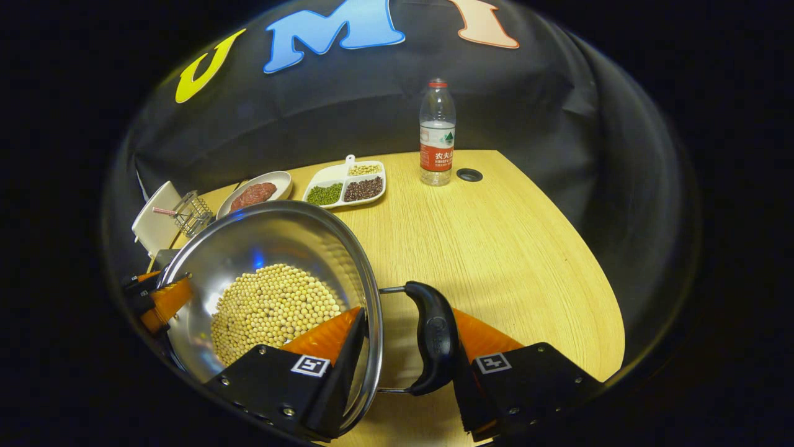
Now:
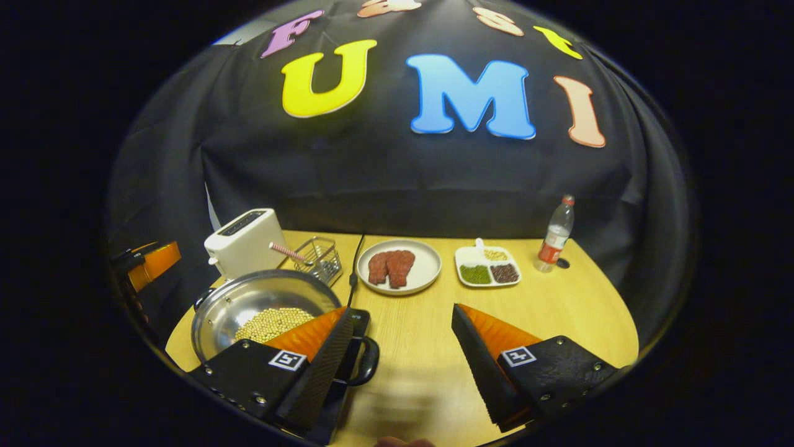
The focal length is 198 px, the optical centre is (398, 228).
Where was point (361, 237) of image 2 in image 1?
[240, 182]
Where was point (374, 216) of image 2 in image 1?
[248, 160]
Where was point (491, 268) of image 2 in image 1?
[350, 185]
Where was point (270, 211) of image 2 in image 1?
[167, 182]
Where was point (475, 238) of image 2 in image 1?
[348, 155]
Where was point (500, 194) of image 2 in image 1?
[365, 103]
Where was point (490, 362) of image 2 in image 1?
on the gripper
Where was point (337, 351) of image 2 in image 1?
on the gripper
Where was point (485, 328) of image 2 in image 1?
on the gripper
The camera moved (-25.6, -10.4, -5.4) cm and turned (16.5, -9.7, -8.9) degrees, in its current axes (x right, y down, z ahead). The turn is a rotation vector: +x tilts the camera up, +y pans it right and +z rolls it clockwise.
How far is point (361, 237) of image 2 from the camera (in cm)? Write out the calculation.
Same point in image 1: (240, 182)
Lens distortion: too large to triangulate
Depth ≈ 63.3 cm
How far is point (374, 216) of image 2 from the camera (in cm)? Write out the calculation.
Same point in image 1: (248, 160)
Lens distortion: too large to triangulate
Depth ≈ 60.8 cm
